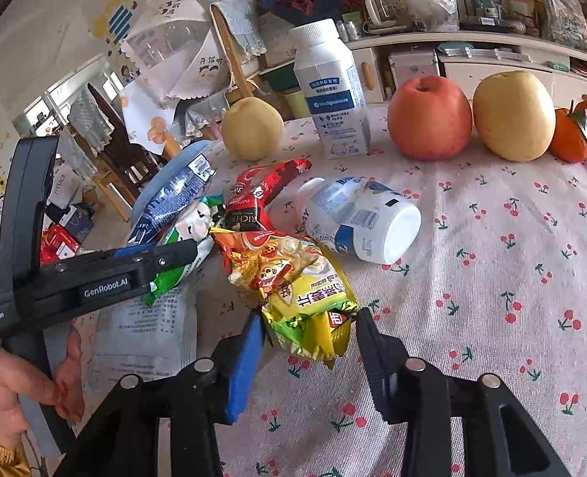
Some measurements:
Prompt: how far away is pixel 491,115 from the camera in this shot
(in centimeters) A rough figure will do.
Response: Around 14 centimeters.

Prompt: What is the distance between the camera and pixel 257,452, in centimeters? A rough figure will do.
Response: The depth is 10 centimeters.

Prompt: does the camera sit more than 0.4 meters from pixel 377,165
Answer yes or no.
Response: no

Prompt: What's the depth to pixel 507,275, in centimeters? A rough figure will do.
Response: Somewhere near 11 centimeters.

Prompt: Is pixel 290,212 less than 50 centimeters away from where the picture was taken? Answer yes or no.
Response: yes

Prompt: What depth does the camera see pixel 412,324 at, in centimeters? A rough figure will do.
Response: Somewhere near 12 centimeters.

